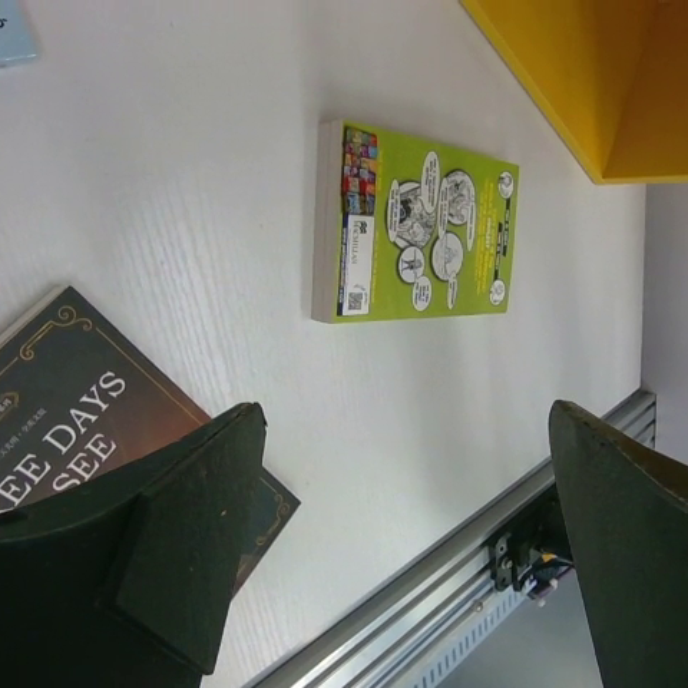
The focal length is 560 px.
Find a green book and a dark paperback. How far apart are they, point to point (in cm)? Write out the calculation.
Green book: at (414, 242), depth ≈ 41.2 cm
Dark paperback: at (60, 404), depth ≈ 27.4 cm
Offset across the image ≈ 20.6 cm
Depth offset = 41.2 - 27.4 = 13.8 cm
Total distance = sqrt(offset across the image^2 + depth offset^2) = sqrt(20.6^2 + 13.8^2) = 24.8 cm
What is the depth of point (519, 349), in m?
0.572
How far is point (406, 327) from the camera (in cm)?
45.2
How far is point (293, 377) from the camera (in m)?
0.383
